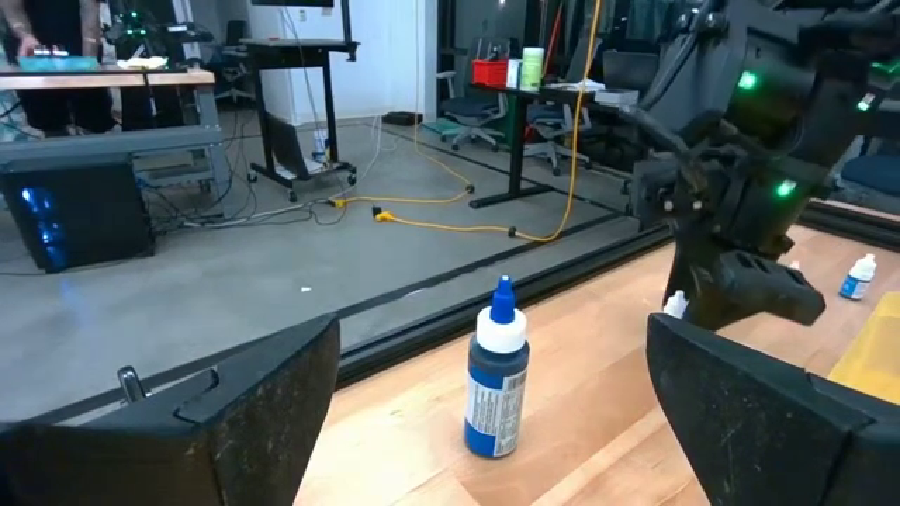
The distance from the fingertips to the blue-capped bottle near (x=498, y=349) is 139 millimeters.
